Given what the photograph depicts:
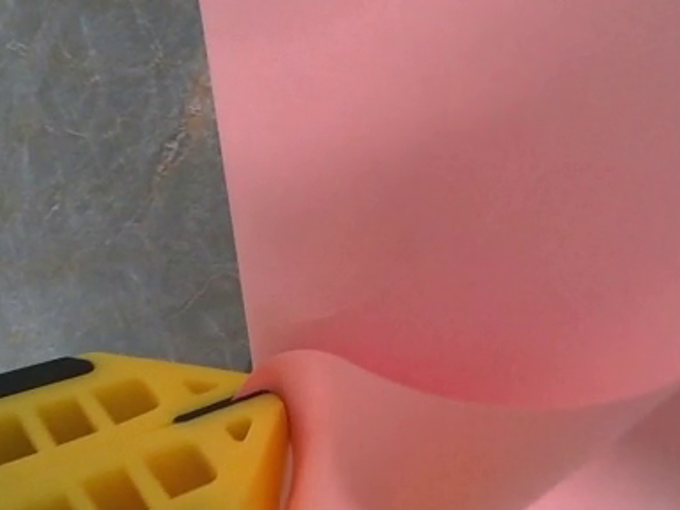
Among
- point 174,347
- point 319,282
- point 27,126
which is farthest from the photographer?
point 27,126

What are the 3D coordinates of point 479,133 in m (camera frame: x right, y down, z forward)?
(0.020, -0.018, 0.104)

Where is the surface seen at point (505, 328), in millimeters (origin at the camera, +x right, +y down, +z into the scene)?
(25, 11, 107)

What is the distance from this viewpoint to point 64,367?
0.416 ft

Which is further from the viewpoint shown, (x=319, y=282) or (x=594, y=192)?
(x=319, y=282)

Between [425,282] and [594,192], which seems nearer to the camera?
[594,192]

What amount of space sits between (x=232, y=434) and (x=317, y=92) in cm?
6.3

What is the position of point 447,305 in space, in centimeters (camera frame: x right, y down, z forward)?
(1.7, 0.8, 11.4)

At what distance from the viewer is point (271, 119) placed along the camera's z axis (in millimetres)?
129

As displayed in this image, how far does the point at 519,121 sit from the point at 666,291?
0.030m

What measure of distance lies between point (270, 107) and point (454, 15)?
0.131 ft

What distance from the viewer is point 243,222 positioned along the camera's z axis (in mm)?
139

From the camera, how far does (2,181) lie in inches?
8.11

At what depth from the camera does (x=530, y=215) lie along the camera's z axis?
0.101 metres

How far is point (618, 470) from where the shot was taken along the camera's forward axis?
9.9 centimetres

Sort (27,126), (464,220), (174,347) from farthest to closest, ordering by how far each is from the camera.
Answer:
(27,126), (174,347), (464,220)

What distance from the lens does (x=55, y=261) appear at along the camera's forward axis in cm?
19.4

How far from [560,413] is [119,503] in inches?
2.75

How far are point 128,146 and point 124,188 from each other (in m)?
0.011

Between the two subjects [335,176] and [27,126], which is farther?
[27,126]

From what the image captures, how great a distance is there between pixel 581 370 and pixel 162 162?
9.8cm

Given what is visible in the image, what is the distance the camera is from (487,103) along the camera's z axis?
102 mm

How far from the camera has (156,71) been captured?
0.148 meters
